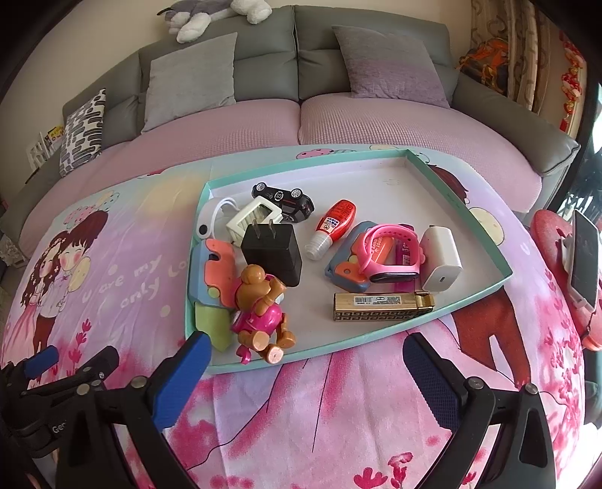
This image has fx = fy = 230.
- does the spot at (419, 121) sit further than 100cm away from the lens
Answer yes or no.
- no
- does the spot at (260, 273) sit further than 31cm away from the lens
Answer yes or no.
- no
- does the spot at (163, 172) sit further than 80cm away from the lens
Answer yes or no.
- no
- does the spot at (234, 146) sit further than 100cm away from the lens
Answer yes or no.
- no
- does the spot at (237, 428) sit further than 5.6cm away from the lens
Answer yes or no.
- yes
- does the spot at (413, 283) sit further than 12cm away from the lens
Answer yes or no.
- yes
